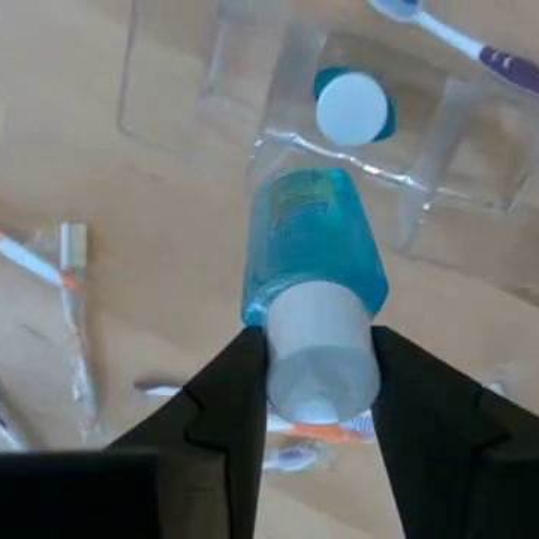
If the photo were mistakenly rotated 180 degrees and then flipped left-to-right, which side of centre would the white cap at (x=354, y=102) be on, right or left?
right
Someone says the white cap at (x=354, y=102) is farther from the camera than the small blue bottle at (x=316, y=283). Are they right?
yes
